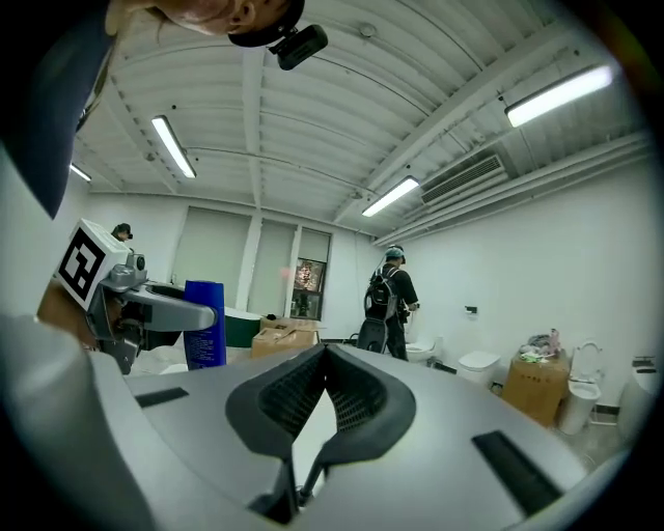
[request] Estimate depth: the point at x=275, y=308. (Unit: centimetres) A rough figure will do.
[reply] 303 centimetres.
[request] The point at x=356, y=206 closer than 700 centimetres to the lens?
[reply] Yes
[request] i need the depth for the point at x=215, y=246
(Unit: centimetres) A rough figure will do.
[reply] Approximately 271 centimetres.
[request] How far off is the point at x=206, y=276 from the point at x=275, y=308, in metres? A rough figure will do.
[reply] Straight line: 1.51 metres.
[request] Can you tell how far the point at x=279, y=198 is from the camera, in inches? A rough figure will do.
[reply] The depth is 112 inches.
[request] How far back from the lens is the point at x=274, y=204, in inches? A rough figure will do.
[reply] Approximately 115 inches.
